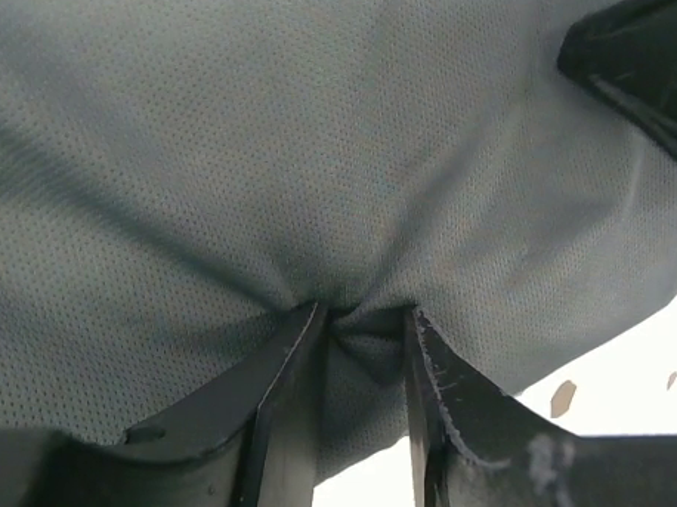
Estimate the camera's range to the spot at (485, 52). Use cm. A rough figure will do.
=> approx. 15 centimetres
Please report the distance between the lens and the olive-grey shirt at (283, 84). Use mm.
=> approx. 129 millimetres
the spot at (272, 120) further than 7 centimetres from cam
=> yep
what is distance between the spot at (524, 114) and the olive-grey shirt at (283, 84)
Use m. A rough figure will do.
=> approx. 0.07 metres
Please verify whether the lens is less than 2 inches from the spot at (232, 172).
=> nope
